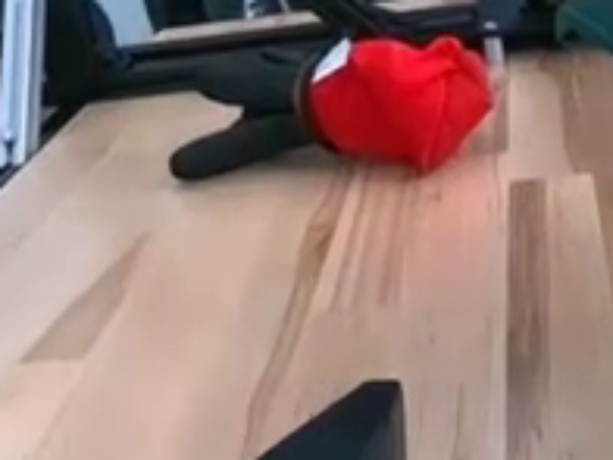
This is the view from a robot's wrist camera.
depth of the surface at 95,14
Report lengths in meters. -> 0.840 metres
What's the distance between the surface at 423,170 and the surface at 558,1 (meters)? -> 0.237 metres
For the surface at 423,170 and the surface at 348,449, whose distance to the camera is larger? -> The surface at 423,170
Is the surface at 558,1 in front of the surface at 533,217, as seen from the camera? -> Nope
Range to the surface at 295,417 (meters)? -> 0.388 metres
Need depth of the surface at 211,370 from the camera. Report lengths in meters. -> 0.432 metres
